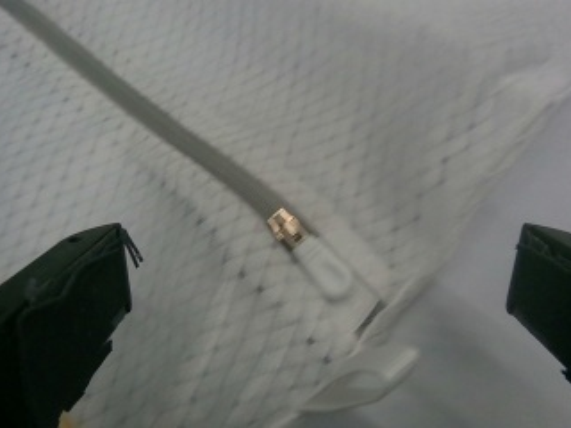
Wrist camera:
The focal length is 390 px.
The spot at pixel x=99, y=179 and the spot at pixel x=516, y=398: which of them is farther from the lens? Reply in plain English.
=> It's the spot at pixel x=99, y=179.
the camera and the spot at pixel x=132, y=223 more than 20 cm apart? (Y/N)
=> N
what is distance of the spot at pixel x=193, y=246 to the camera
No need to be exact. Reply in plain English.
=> It's 13 cm away.
